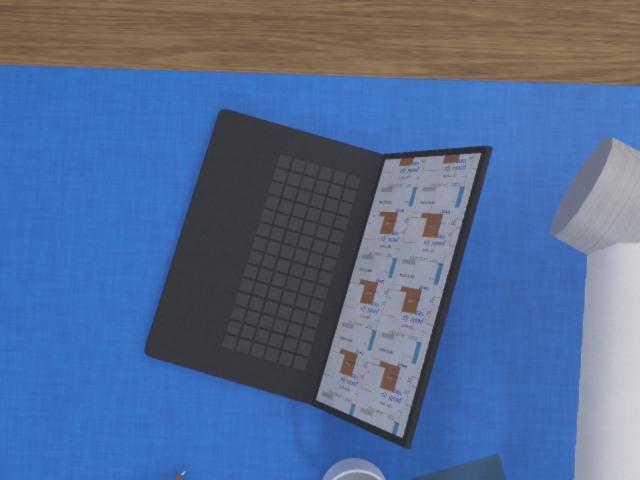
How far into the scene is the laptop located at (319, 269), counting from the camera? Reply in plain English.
108 cm.
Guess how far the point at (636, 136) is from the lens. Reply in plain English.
Close to 112 cm.
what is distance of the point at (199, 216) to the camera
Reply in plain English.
About 109 cm.
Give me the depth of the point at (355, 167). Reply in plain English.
The camera is 110 cm from the point at (355, 167).
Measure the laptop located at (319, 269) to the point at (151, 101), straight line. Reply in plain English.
About 32 cm, straight-line.
